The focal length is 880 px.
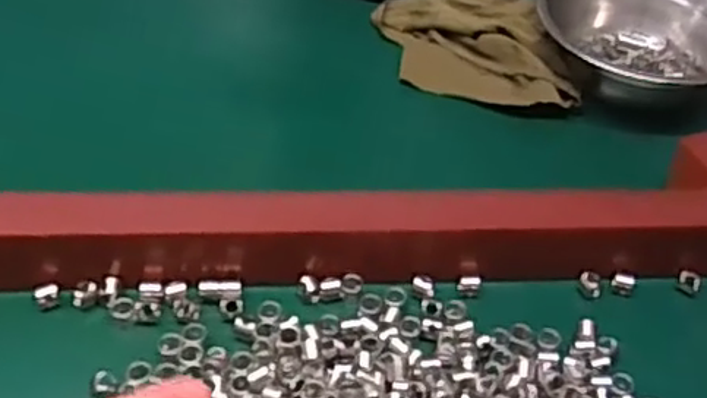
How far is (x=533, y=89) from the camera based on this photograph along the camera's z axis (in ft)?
1.626

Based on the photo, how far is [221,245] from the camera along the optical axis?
0.415m

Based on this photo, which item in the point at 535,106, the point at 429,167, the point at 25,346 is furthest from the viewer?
the point at 429,167

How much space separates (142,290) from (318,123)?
0.754ft

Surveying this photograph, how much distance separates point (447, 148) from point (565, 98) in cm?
9.1

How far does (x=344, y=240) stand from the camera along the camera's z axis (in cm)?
42.1

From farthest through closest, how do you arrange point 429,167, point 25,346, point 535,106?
point 429,167 > point 535,106 > point 25,346

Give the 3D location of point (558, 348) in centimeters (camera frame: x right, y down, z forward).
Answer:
(8.9, 6.4, 38.0)

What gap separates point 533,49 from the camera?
50.9 cm

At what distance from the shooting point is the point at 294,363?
14.44 inches

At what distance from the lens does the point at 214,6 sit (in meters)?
0.621

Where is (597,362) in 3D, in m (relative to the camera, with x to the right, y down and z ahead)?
(0.104, 0.069, 0.374)

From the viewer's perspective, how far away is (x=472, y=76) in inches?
20.21

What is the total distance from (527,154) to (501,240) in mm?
143

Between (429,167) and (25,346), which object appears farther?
(429,167)

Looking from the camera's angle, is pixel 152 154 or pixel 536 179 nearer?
pixel 536 179

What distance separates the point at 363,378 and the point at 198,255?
10.0cm

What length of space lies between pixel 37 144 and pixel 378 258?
268 mm

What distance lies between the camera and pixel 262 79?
0.611 meters

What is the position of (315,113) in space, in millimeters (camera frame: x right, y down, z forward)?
(-25, -59, 598)

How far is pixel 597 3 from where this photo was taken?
0.520m

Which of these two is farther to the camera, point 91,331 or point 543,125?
point 543,125

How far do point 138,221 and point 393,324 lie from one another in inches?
5.08
